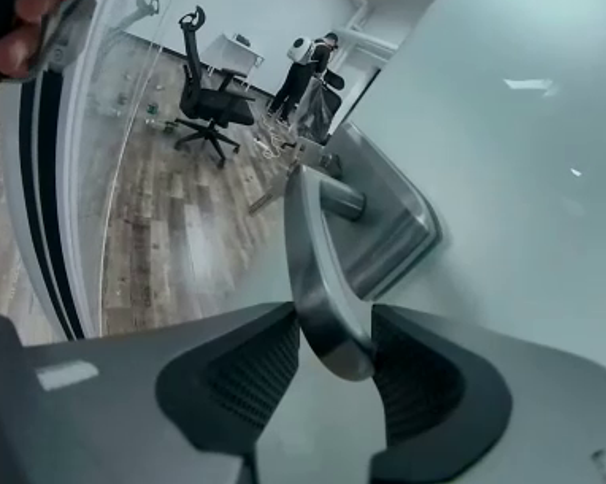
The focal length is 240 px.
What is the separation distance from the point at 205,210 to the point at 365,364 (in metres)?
1.648

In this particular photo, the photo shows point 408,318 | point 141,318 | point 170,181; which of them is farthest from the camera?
point 170,181

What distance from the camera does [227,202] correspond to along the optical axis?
5.680ft

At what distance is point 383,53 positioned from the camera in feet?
9.005

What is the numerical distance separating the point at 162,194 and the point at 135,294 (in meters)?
0.688

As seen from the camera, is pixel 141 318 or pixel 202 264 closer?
pixel 141 318

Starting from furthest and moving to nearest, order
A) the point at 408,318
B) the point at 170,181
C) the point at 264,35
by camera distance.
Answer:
the point at 264,35, the point at 170,181, the point at 408,318

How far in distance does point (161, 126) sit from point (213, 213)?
100.3 cm

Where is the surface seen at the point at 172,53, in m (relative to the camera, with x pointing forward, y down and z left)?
(2.666, -2.629, 2.058)

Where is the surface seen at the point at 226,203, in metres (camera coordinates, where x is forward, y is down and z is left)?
(1.715, -0.262, 0.563)

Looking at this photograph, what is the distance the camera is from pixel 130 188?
132.5 cm

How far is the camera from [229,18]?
2.466 meters

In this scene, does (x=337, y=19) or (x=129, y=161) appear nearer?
(x=129, y=161)

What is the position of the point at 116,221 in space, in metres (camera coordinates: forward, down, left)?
(1.166, -0.066, 1.013)

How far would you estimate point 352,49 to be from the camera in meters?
3.257

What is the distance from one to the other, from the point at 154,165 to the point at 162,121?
63.0 centimetres

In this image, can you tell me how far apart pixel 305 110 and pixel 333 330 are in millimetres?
2689

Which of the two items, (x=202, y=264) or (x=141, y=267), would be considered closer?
(x=141, y=267)

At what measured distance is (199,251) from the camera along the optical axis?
53.94 inches

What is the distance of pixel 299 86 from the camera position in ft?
8.702

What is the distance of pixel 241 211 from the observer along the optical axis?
1.750 m

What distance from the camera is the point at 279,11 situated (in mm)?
2604

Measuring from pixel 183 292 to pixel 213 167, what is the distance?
3.644 feet
